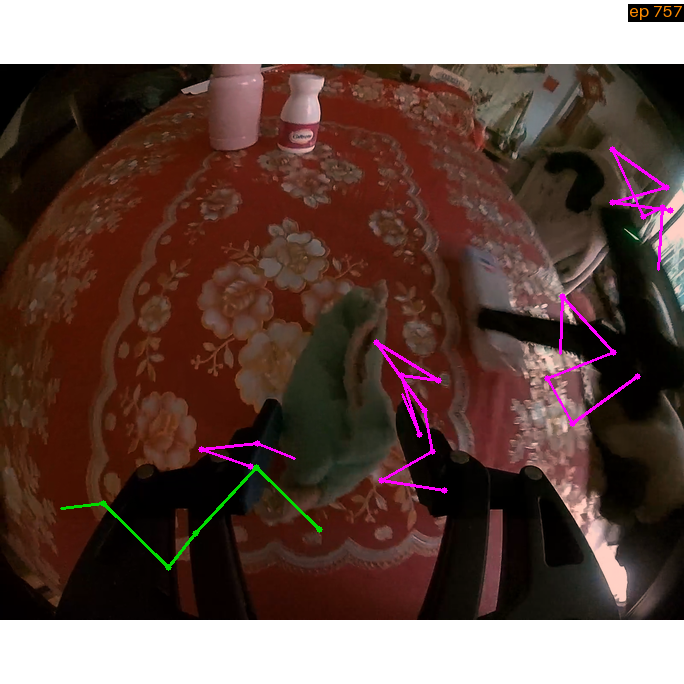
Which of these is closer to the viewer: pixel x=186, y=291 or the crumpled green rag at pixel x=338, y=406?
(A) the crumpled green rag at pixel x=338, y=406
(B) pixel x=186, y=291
A
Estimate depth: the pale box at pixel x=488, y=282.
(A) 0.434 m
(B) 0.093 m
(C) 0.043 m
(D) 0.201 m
D
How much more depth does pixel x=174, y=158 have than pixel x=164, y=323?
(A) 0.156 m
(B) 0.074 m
B
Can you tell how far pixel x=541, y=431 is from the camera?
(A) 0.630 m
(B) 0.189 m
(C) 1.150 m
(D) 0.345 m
B
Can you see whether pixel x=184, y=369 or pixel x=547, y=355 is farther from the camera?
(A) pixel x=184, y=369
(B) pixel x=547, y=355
B
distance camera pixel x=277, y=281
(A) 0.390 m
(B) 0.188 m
B
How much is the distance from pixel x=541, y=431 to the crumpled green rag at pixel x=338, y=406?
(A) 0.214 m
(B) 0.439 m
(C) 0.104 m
A
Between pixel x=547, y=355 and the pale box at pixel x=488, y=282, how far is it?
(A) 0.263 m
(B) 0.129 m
B
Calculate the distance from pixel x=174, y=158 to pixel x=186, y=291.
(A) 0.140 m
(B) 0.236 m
B
